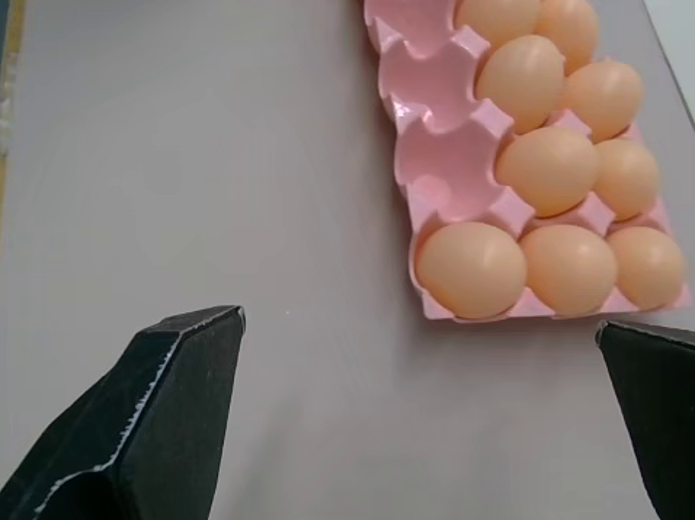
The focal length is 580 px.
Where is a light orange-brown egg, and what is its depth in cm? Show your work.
Location: (570, 263)
Endpoints: (563, 226), (579, 314)
Apparent size = sqrt((579 - 563)**2 + (314 - 226)**2) = 89 px
Real size ~ 3.7 cm
Distance from the camera = focal length * real size / apparent size = 580 * 3.7 / 89 = 24.1 cm
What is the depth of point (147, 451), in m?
0.062
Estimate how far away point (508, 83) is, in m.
0.258
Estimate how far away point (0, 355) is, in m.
0.184
